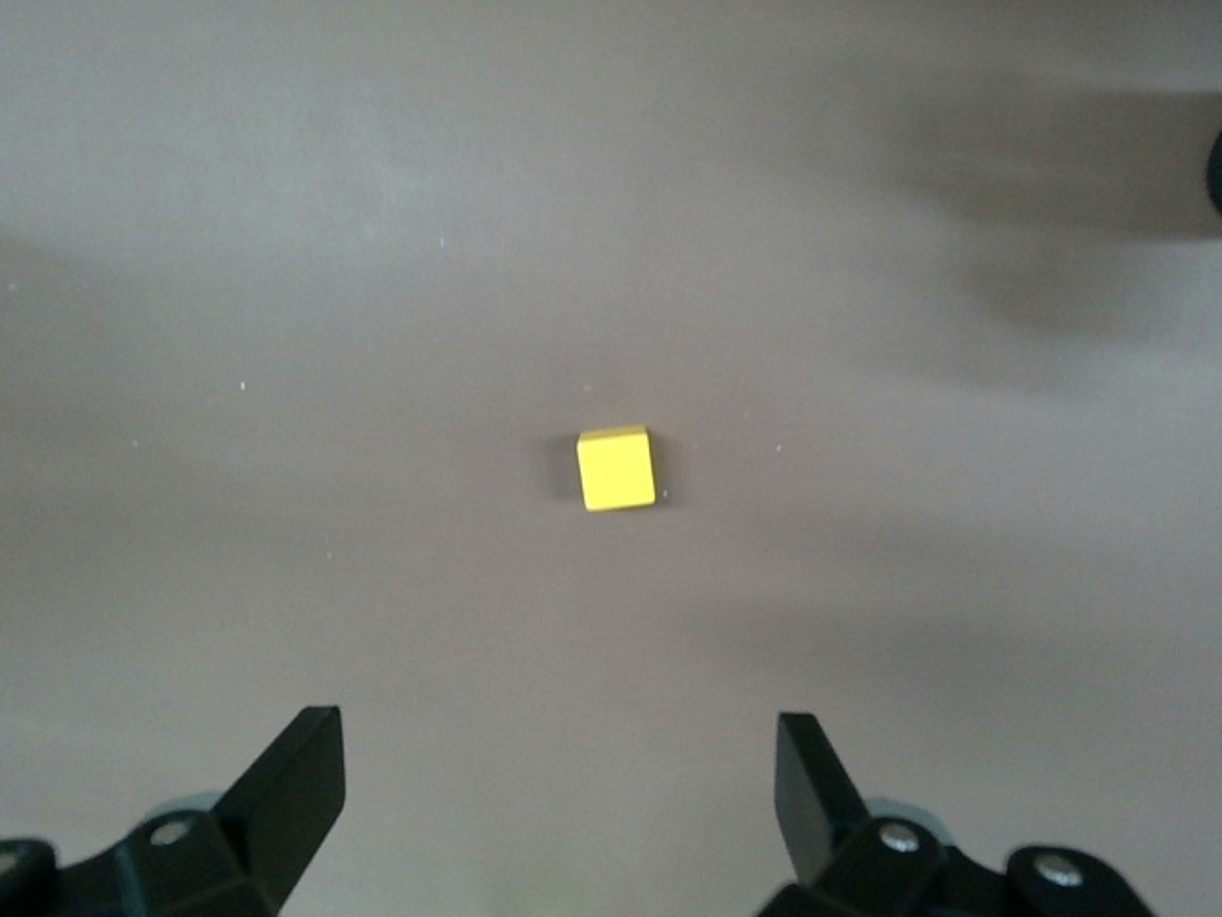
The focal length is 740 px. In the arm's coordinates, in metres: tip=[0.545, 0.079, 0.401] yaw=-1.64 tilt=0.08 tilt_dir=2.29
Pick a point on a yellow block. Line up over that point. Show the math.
Yellow block: at (613, 457)
Spot straight below the gripper: (622, 461)
Offset right in the image ≈ -0.006 m
Offset up in the image ≈ 0.002 m
Image right, in the arm's axes = (cos(yaw), sin(yaw)) = (cos(-1.64), sin(-1.64)) = (-0.069, -0.998)
Image up, in the arm's axes = (-sin(yaw), cos(yaw)) = (0.998, -0.069)
Move = offset right × image right + offset up × image up = -0.006 × (-0.069, -0.998) + 0.002 × (0.998, -0.069) = (0.002, 0.006) m
Target = tip + move = (0.545, 0.079) + (0.002, 0.006) = (0.547, 0.085) m
Length of the move = √(0.002² + 0.006²) = 0.006 m
Lined up to begin with (within 0.02 m)? 0.006 < 0.02, so yes
